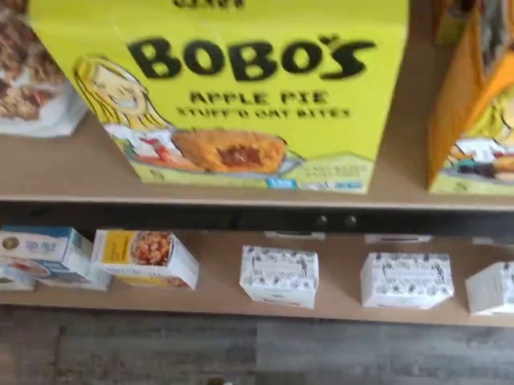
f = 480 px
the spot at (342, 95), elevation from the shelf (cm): 11.0
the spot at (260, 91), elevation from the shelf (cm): 11.3
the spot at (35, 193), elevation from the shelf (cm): 0.0
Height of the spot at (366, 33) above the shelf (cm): 14.8
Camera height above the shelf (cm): 31.0
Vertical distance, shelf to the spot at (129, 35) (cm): 14.7
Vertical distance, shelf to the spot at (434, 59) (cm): 0.0
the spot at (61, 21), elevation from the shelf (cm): 15.2
